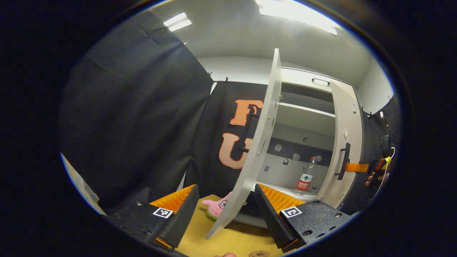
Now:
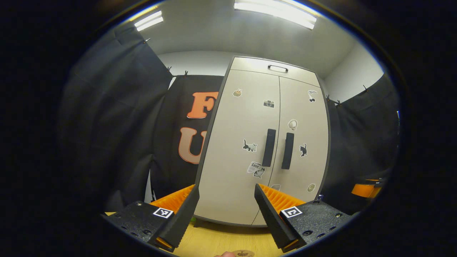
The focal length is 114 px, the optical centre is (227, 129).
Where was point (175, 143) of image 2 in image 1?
[215, 147]
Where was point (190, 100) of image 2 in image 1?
[232, 107]
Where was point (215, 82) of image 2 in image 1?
[256, 90]
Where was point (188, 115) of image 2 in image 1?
[231, 122]
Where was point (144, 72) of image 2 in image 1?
[186, 76]
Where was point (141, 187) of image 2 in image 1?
[173, 186]
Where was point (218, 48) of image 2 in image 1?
[255, 54]
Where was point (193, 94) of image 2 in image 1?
[236, 101]
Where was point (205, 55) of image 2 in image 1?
[243, 62]
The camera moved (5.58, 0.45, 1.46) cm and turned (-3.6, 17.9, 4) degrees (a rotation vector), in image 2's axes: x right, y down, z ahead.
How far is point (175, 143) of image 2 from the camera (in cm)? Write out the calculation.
In image 1: (215, 147)
Lens distortion: too large to triangulate
Estimated depth ≈ 89.5 cm
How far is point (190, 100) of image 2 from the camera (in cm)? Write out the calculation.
In image 1: (232, 107)
Lens distortion: too large to triangulate
Estimated depth ≈ 96.8 cm
